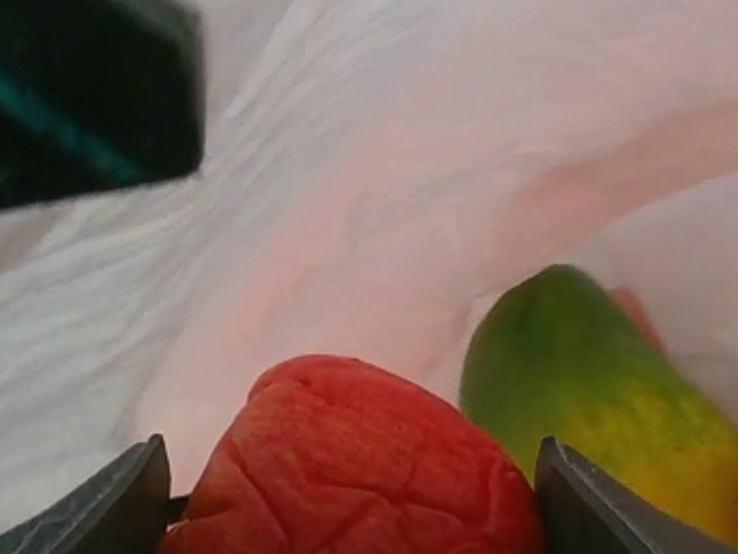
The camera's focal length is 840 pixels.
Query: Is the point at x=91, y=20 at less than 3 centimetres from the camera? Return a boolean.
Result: False
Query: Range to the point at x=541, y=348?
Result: 21.2 centimetres.
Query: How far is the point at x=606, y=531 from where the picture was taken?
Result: 10.5 centimetres.
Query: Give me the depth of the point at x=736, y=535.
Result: 17.2 centimetres.
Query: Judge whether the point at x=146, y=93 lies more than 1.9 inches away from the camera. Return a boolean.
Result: True
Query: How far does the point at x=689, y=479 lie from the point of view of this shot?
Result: 17.7 centimetres.
